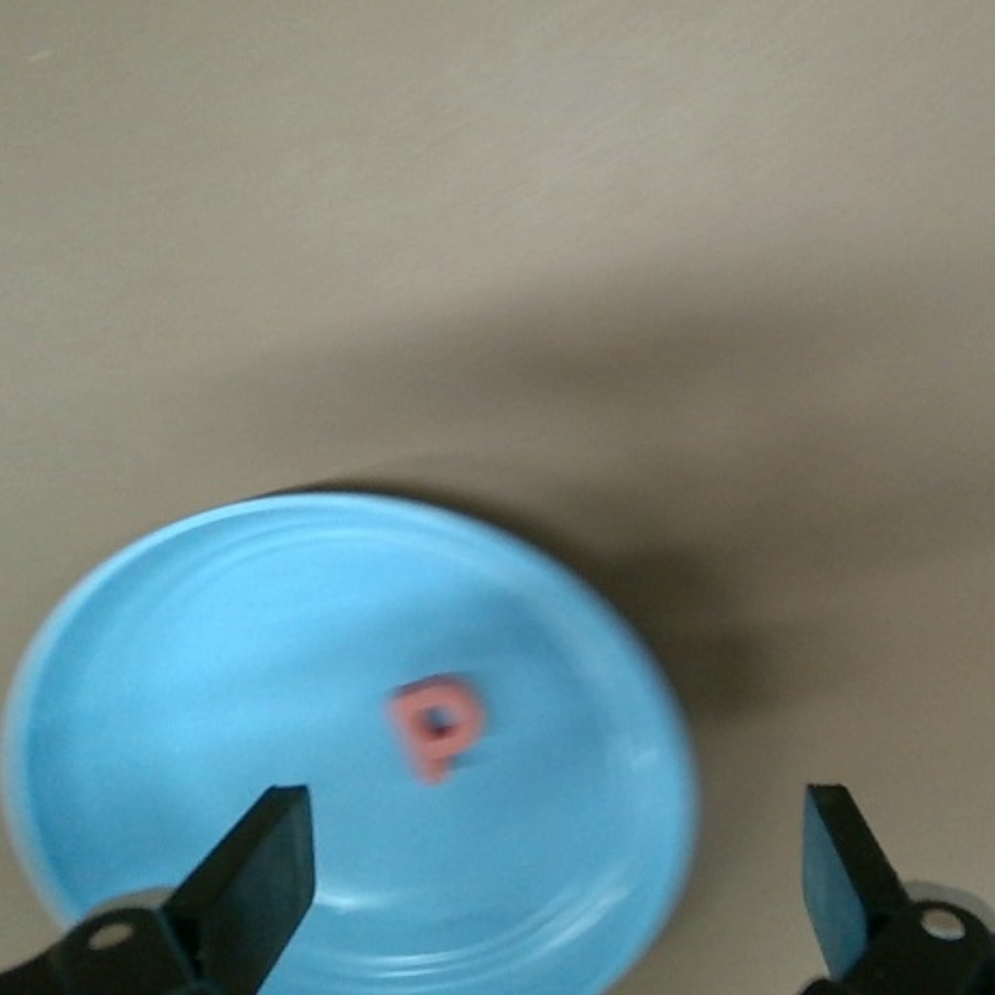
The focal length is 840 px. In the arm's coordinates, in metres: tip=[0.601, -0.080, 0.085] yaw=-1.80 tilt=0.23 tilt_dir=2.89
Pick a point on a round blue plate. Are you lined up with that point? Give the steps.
Round blue plate: at (179, 675)
Where the gripper would land: (578, 623)
Gap right in the picture ≈ -0.124 m
Gap up in the picture ≈ -0.021 m
Picture right, in the arm's axes = (cos(yaw), sin(yaw)) = (cos(-1.80), sin(-1.80)) = (-0.227, -0.974)
Picture up, in the arm's axes = (-sin(yaw), cos(yaw)) = (0.974, -0.227)
Move = gap right × picture right + gap up × picture up = -0.124 × (-0.227, -0.974) + (-0.021) × (0.974, -0.227) = (0.008, 0.126) m
Goal = tip + move = (0.601, -0.080) + (0.008, 0.126) = (0.609, 0.046) m
Length of the move = √(0.008² + 0.126²) = 0.126 m
Lined up (within 0.02 m)? 0.126 ≥ 0.02, so no
